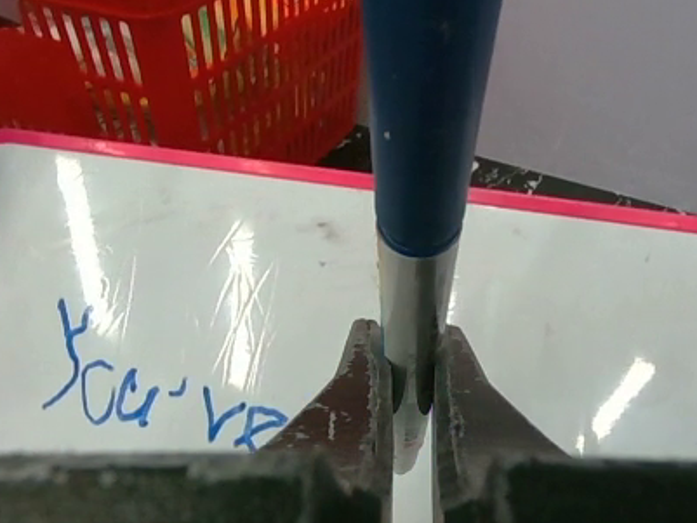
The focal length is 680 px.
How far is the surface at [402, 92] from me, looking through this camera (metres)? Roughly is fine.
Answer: 0.06 metres
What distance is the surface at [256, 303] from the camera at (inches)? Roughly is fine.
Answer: 11 inches
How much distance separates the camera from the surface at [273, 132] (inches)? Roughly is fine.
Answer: 23 inches
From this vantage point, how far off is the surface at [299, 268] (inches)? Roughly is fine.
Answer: 11 inches
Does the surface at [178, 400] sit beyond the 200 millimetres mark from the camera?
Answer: Yes
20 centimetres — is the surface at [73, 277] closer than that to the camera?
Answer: No
